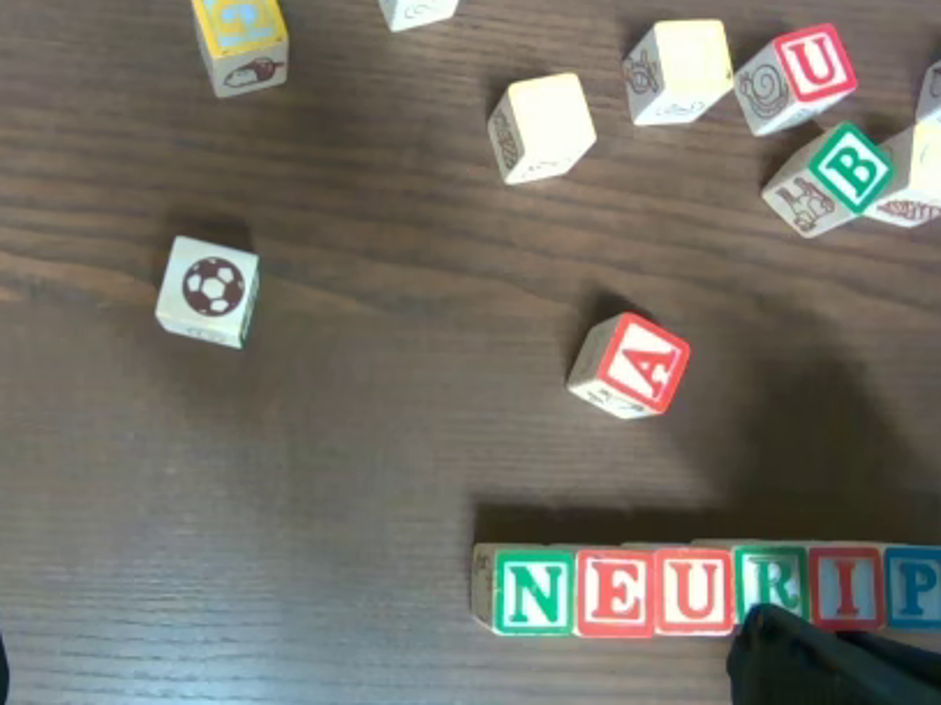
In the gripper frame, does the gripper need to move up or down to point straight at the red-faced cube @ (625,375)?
It's down.
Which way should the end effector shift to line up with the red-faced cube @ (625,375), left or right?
Easy: right.
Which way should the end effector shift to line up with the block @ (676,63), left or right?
Easy: right.
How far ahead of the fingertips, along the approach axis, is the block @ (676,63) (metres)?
Something like 0.254 m.
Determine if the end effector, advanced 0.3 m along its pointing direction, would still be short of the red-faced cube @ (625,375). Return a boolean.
False
